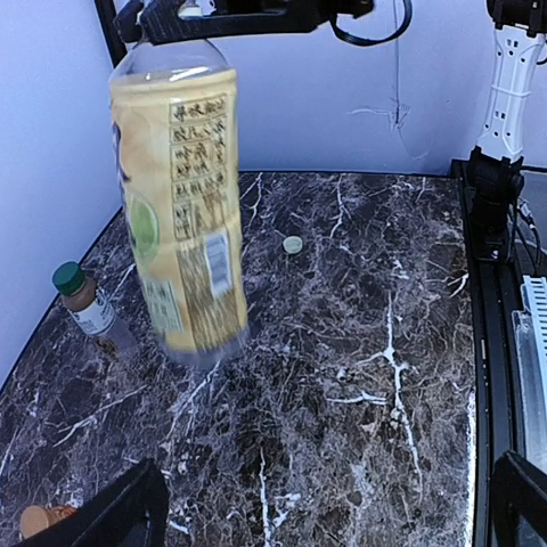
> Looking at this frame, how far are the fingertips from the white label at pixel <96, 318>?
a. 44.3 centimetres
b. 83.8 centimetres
a.
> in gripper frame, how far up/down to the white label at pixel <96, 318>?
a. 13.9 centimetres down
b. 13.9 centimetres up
a.
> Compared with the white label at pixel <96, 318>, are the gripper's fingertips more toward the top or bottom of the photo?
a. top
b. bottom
b.
